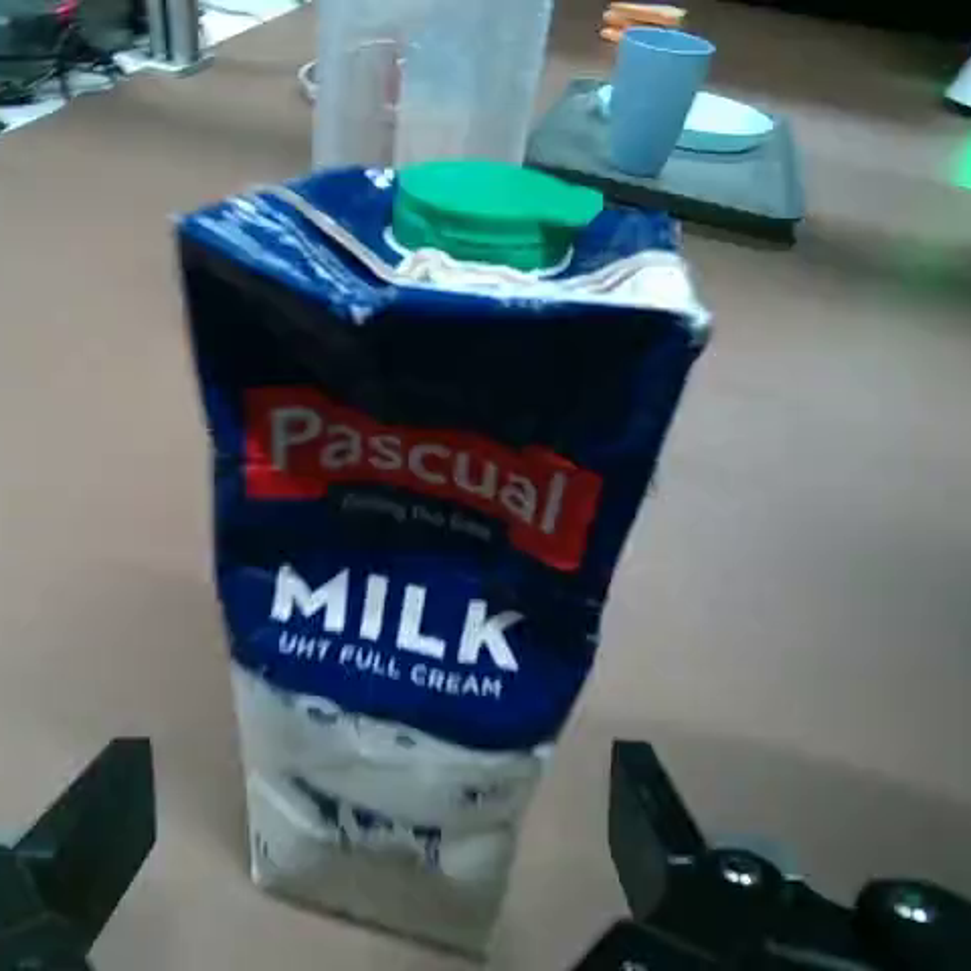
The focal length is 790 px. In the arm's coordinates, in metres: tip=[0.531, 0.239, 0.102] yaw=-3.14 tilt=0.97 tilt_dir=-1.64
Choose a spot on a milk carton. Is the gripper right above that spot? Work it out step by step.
Milk carton: at (437, 549)
Where the gripper would land: (384, 774)
Gap right in the image: about 0.006 m
Gap up in the image: about 0.011 m
Image right, in the arm's axes = (cos(yaw), sin(yaw)) = (cos(-3.14), sin(-3.14)) = (-1.000, -0.002)
Image up, in the arm's axes = (-sin(yaw), cos(yaw)) = (0.002, -1.000)
Move = gap right * image right + gap up * image up = 0.006 * (-1.000, -0.002) + 0.011 * (0.002, -1.000) = (-0.006, -0.011) m
New position = tip + move = (0.531, 0.239) + (-0.006, -0.011) = (0.525, 0.228) m
Distance to move = sqrt((-0.006)^2 + (-0.011)^2) = 0.013 m
Lined up (within 0.02 m)? 0.013 < 0.02, so yes
